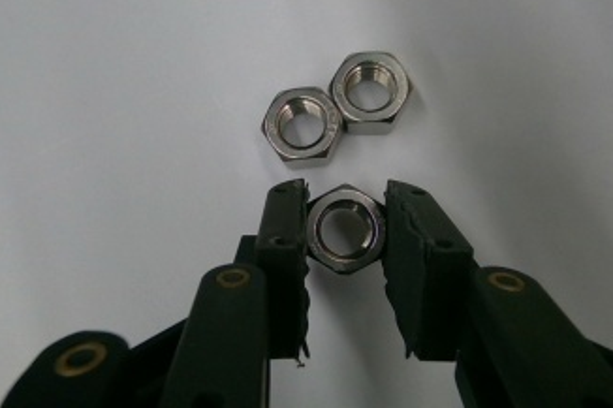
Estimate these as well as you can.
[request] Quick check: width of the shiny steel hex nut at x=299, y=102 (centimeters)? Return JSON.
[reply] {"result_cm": 2.1}
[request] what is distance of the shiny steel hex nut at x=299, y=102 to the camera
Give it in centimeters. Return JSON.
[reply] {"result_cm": 12.1}
